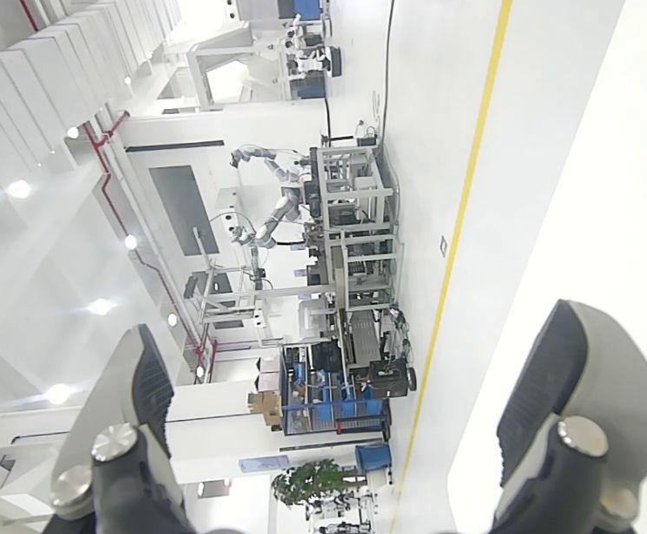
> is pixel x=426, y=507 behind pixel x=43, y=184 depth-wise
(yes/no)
no
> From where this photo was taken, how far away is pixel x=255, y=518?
approx. 642 cm
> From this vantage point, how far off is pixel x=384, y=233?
approx. 437 cm
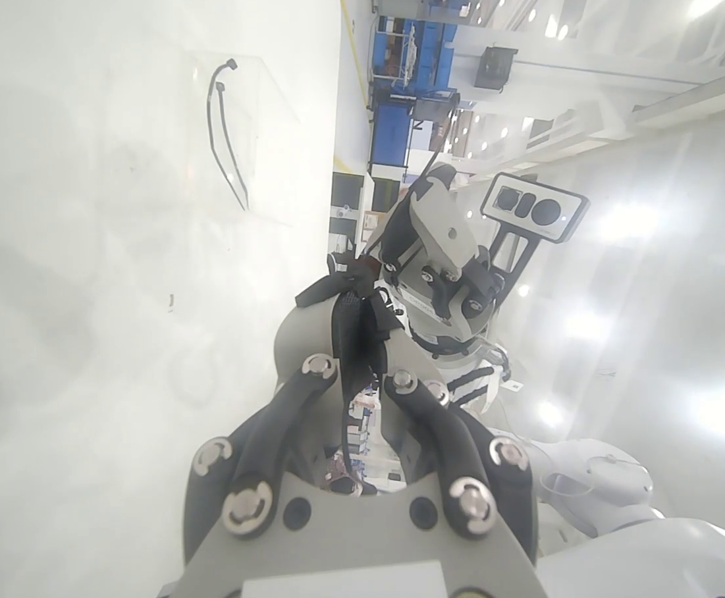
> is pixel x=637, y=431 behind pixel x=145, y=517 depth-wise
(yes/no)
yes
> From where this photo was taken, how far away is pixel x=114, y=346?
approx. 15 cm
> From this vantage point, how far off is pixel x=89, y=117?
approx. 13 cm
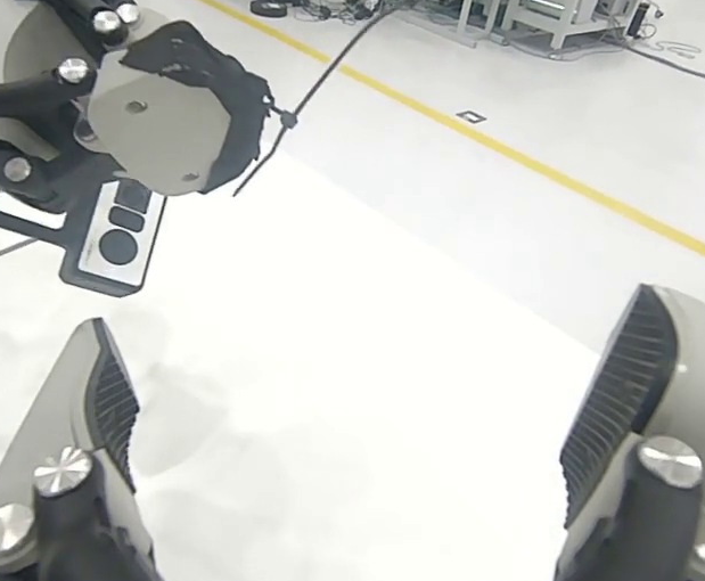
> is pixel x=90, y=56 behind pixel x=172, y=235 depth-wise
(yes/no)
no
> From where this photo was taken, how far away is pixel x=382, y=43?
approx. 325 cm
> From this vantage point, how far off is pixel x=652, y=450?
approx. 8 cm
